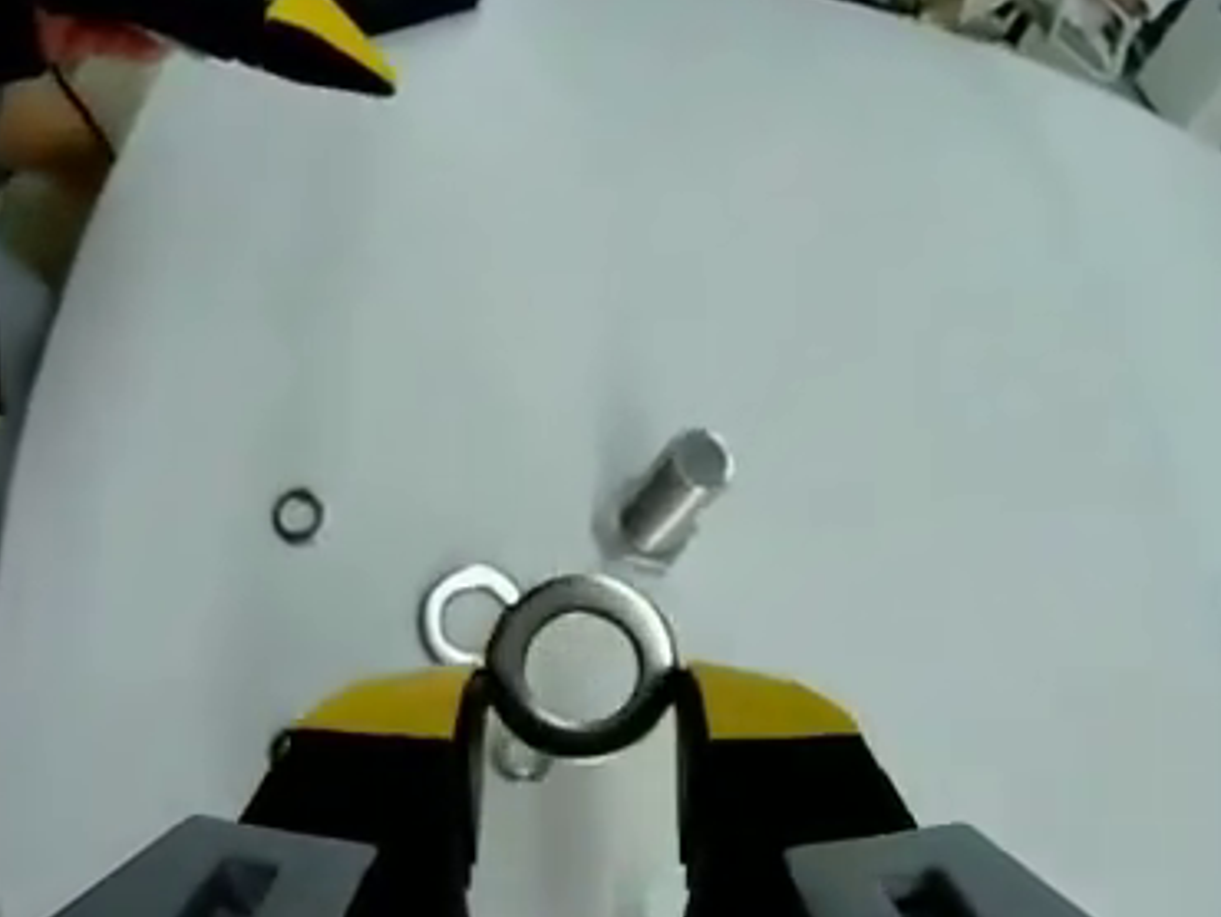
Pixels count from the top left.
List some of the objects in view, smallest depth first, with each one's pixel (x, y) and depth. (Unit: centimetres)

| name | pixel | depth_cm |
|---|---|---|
| metal bolt | [658, 516] | 19.4 |
| small metal ring | [476, 578] | 21.8 |
| small metal ring | [298, 516] | 21.9 |

